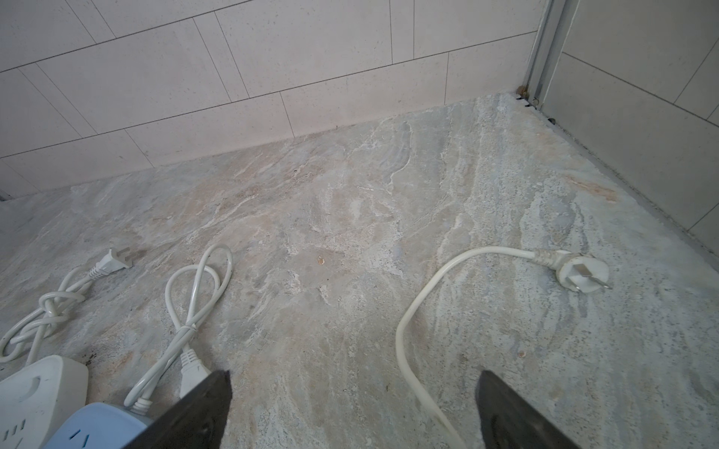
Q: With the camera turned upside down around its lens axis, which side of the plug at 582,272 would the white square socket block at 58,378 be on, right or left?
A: right
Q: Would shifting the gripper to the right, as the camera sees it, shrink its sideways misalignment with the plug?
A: yes
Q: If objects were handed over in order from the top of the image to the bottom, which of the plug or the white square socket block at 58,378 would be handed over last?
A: the white square socket block
